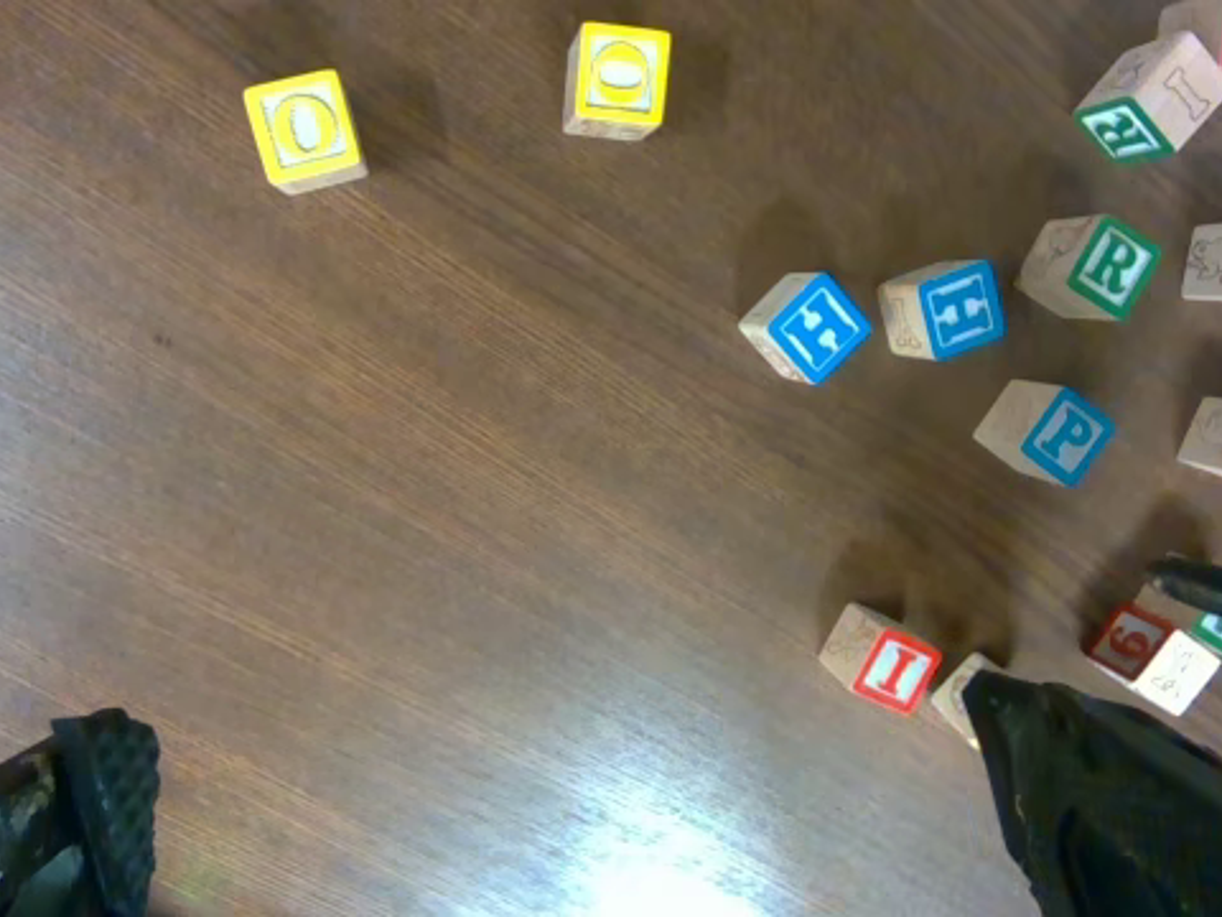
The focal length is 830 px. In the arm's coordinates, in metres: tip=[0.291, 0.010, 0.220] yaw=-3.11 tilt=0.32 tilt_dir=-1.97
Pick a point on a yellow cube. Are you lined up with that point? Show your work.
Yellow cube: at (301, 126)
Going straight down, the gripper lands at: (476, 446)
Offset right in the image ~ -0.057 m
Offset up in the image ~ 0.109 m
Image right, in the arm's axes = (cos(yaw), sin(yaw)) = (cos(-3.11), sin(-3.11)) = (-1.000, -0.032)
Image up, in the arm's axes = (-sin(yaw), cos(yaw)) = (0.032, -1.000)
Move = offset right * image right + offset up * image up = -0.057 * (-1.000, -0.032) + 0.109 * (0.032, -1.000) = (0.060, -0.107) m
Target = tip + move = (0.291, 0.010) + (0.060, -0.107) = (0.351, -0.097) m
Distance to move = sqrt(0.060**2 + (-0.107)**2) = 0.123 m
Lined up (within 0.02 m)? 0.123 >= 0.02, so no
